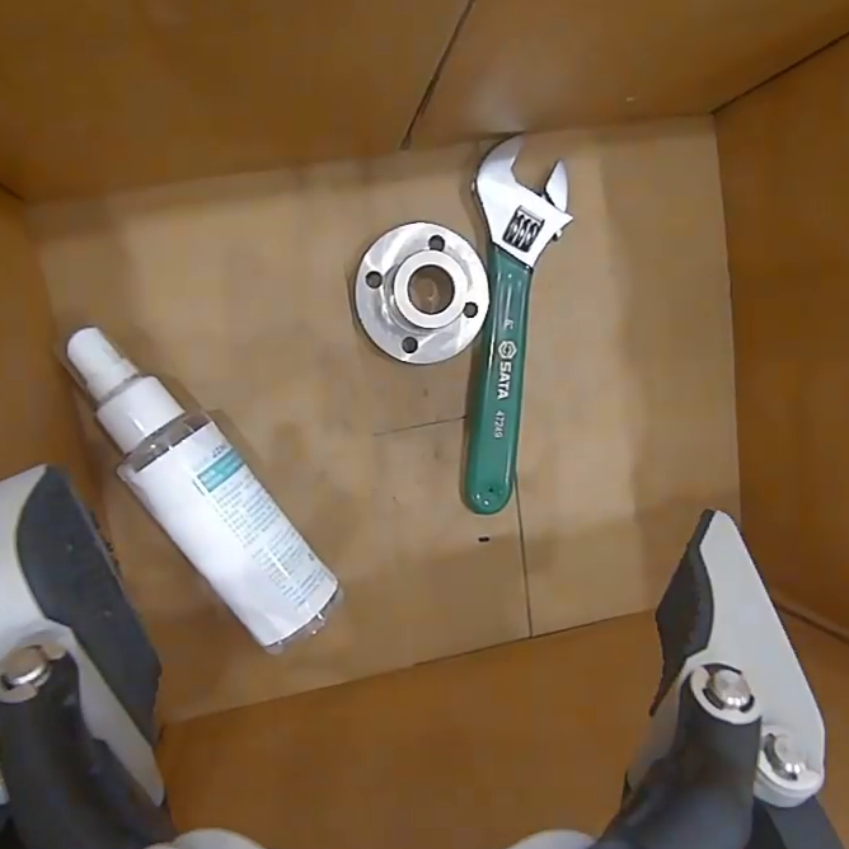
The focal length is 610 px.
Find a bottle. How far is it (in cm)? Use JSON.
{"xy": [184, 469], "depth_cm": 19.1}
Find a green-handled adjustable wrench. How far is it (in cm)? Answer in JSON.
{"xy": [522, 223], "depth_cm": 22.5}
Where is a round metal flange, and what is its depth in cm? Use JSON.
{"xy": [421, 292], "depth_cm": 22.9}
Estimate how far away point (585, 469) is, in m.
0.262
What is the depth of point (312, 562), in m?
0.215
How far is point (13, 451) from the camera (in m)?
0.175
